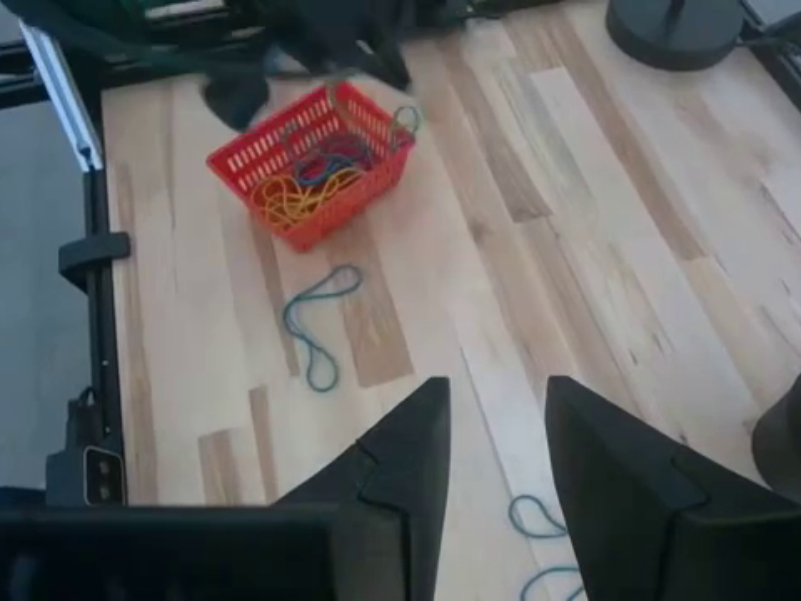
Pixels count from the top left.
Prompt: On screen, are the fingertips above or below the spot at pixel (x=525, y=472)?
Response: Above.

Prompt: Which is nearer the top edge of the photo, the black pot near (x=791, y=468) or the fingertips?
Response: The fingertips.

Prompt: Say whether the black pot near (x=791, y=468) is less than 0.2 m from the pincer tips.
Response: No.

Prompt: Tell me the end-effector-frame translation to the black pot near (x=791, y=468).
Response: Right 0.229 m, down 0.184 m, forward 0.217 m.

